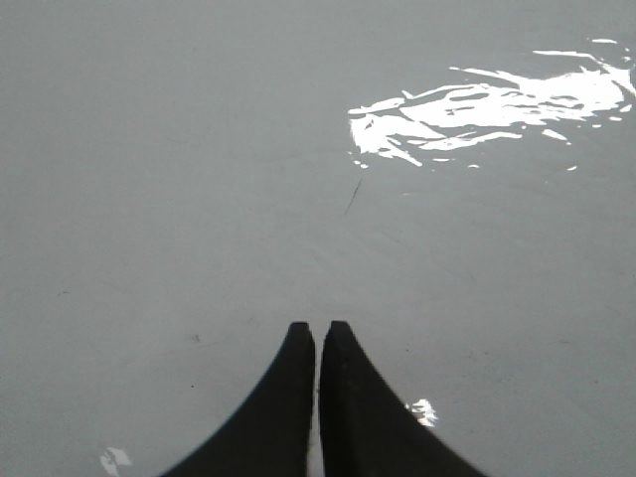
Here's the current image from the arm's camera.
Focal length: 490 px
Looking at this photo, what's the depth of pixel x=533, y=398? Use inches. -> Somewhere near 6.7 inches.
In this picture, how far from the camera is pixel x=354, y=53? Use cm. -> About 22.0 centimeters from the camera.
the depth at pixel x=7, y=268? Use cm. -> That's 20.7 centimeters.
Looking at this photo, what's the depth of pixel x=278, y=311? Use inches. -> Depth: 7.4 inches.
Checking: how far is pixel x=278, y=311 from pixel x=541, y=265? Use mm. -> Approximately 99 millimeters.
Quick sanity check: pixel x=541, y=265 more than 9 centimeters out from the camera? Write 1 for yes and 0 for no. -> 1
